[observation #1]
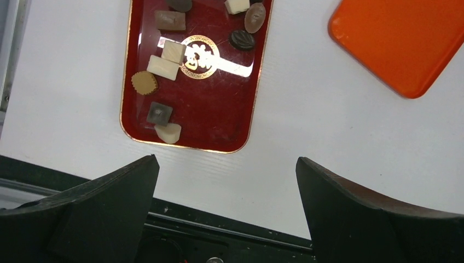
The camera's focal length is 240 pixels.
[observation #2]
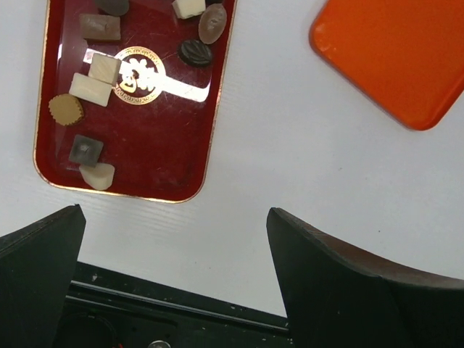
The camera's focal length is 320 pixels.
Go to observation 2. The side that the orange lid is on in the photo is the right.
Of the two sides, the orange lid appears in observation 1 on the right.
